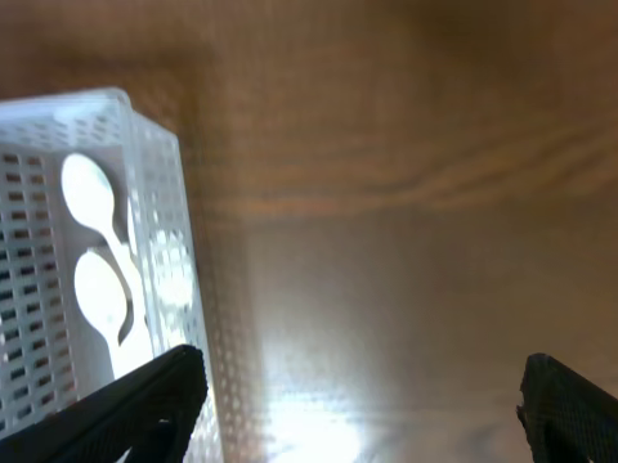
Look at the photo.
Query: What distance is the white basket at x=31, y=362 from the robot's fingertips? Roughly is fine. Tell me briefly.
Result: Around 311 millimetres to the white basket at x=31, y=362.
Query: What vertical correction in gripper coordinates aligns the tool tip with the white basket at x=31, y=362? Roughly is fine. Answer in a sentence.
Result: You'd move 136 millimetres down.
